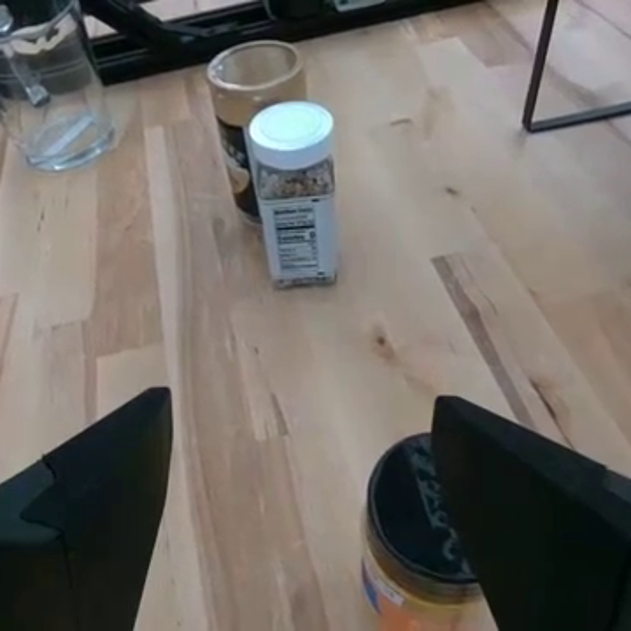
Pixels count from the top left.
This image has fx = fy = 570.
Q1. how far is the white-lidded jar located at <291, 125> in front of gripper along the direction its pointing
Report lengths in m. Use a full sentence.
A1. Depth-wise, along the approach, the white-lidded jar located at <291, 125> lies in front of the fingers by 0.218 metres.

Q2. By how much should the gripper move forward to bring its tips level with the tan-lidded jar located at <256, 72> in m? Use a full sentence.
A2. Along where the gripper points, the separation between its tips and the tan-lidded jar located at <256, 72> is 0.285 metres.

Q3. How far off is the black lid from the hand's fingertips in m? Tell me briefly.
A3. The black lid lies roughly 0.073 metres from the fingertips.

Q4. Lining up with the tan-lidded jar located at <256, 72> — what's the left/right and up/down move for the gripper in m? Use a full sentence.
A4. To face the tan-lidded jar located at <256, 72> head-on, the hand should translate 0.009 metres to the left and 0.076 metres up.

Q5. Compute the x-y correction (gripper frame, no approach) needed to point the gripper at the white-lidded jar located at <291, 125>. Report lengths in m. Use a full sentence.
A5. The gripper should go 0.009 metres to the right and 0.047 metres up.

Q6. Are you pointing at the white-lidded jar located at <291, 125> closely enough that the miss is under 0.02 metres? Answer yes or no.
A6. no

